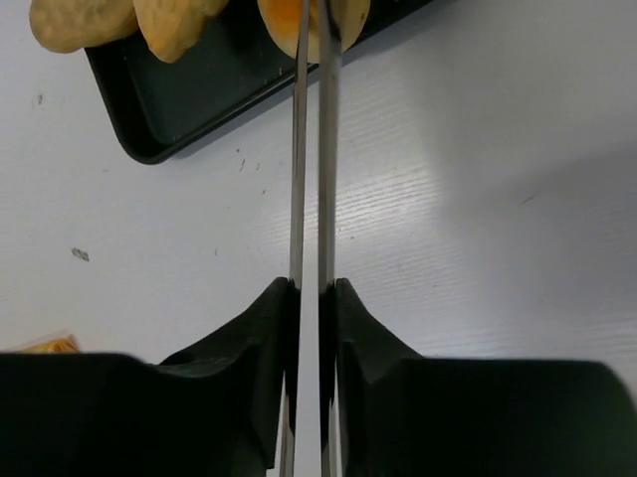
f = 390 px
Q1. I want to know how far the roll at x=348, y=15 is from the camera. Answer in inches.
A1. 7.2 in

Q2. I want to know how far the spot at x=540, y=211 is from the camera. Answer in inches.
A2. 8.3 in

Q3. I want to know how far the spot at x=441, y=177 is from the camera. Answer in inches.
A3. 9.1 in

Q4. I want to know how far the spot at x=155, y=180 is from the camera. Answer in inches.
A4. 13.6 in

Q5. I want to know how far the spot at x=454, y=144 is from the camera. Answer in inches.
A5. 8.8 in

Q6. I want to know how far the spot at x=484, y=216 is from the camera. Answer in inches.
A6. 8.8 in

